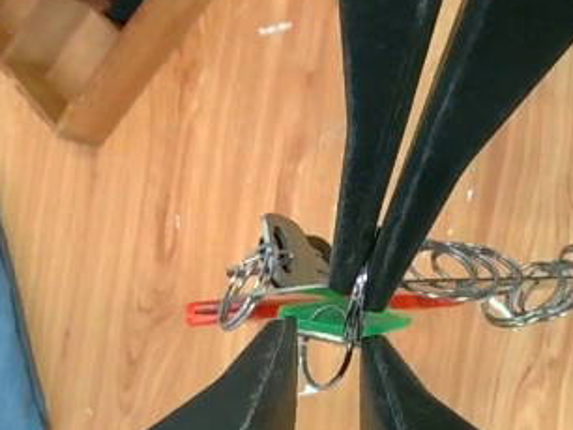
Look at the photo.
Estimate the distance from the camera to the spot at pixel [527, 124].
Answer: ~43.7 cm
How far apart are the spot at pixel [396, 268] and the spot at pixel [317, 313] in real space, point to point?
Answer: ~2.4 cm
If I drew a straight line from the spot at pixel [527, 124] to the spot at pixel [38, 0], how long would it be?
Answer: ~37.5 cm
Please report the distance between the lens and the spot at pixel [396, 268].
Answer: ~13.1 cm
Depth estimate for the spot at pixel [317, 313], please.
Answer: ~14.8 cm
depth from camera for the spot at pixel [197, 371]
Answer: ~52.6 cm
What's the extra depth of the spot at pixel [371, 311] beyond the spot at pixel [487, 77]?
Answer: ~3.6 cm
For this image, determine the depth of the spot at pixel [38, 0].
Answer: ~57.1 cm
